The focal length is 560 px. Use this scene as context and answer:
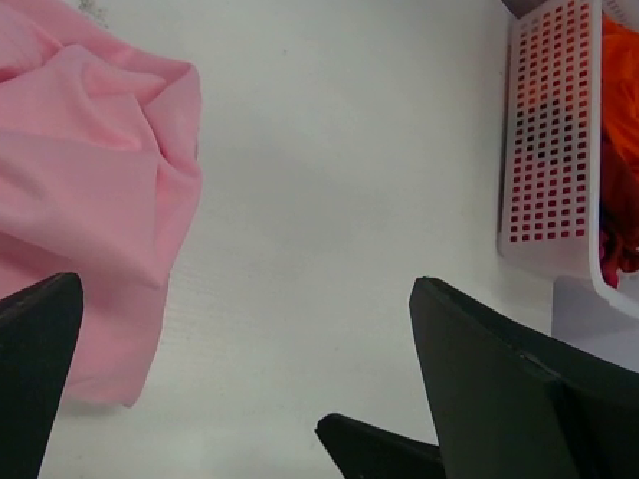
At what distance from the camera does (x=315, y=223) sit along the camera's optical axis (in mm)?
400

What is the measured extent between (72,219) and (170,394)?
16.2 cm

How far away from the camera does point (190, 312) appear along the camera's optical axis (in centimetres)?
31.9

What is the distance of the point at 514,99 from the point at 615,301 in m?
0.228

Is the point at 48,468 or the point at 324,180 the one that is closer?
the point at 48,468

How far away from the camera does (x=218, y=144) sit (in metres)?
0.337

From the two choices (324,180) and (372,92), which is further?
(372,92)

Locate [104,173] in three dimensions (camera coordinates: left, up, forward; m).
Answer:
(0.076, 0.023, 0.192)

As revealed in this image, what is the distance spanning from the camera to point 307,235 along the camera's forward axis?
1.289 feet

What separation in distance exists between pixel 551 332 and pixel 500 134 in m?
0.279

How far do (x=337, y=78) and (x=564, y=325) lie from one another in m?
0.496

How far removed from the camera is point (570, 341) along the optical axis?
738 millimetres

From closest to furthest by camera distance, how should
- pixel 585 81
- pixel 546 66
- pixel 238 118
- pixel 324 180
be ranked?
pixel 238 118 → pixel 324 180 → pixel 585 81 → pixel 546 66

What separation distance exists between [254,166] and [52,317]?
0.793 ft

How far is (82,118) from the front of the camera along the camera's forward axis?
0.212 meters

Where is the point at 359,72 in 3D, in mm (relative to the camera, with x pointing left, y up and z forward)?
(-30, 131, 442)

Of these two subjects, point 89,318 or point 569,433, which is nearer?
point 569,433

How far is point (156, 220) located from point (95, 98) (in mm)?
67

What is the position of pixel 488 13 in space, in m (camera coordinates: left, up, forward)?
(-0.180, 0.242, 0.611)

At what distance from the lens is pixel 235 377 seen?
0.341 metres

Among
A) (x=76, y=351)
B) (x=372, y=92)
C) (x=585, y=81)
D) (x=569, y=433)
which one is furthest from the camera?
(x=585, y=81)

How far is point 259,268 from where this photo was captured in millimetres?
358

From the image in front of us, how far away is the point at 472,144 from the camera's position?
1.874 feet
